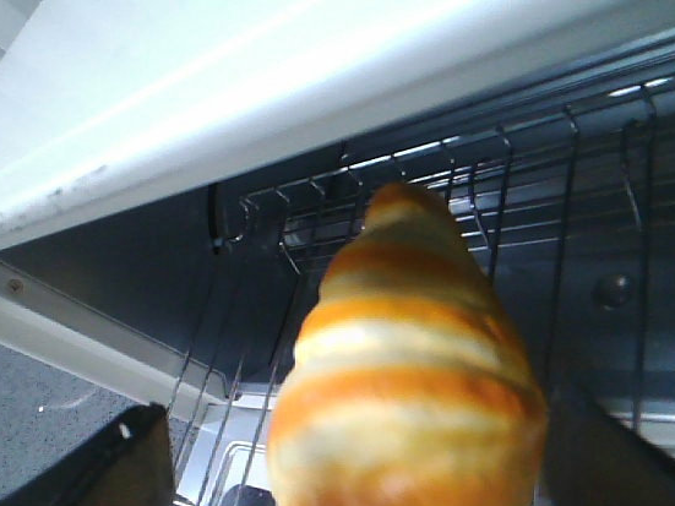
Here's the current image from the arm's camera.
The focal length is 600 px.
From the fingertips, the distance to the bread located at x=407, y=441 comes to 1.0 cm.
